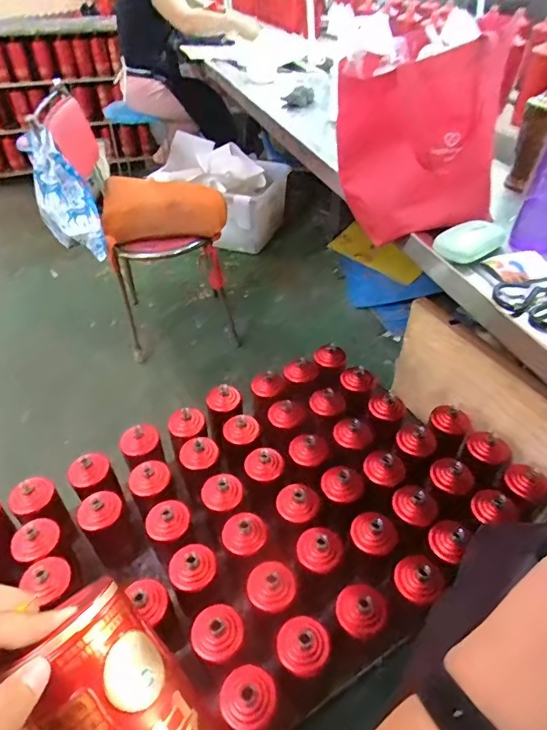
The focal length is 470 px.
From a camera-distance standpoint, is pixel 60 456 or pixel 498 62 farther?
pixel 60 456

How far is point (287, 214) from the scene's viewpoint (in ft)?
7.123

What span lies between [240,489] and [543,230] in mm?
724

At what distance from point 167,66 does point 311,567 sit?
7.281 ft

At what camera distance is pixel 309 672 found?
27.51 inches

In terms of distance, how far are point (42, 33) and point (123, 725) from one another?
8.848 ft

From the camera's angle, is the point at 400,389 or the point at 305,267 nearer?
the point at 400,389

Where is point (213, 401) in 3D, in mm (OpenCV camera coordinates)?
(-139, 85, 1088)

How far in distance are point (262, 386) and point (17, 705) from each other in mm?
924

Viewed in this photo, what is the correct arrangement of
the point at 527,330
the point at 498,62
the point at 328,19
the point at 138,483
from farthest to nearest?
the point at 328,19
the point at 138,483
the point at 498,62
the point at 527,330

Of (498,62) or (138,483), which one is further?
(138,483)

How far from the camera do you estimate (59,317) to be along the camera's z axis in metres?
1.663

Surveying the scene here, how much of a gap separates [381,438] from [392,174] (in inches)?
24.05

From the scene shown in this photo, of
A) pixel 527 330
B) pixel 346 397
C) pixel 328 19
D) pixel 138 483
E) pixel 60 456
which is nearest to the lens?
pixel 527 330

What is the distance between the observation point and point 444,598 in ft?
2.533

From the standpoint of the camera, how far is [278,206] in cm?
217.3

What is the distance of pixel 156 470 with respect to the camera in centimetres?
93.6

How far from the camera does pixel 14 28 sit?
207.9 centimetres

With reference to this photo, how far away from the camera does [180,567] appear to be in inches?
31.03

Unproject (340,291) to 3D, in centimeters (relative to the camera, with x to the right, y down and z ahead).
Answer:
(29.1, -31.9, 203.8)

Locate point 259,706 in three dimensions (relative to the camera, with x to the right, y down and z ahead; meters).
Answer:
(-0.019, 0.477, 0.656)

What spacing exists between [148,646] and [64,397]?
1.178 meters

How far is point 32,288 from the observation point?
1.795 metres
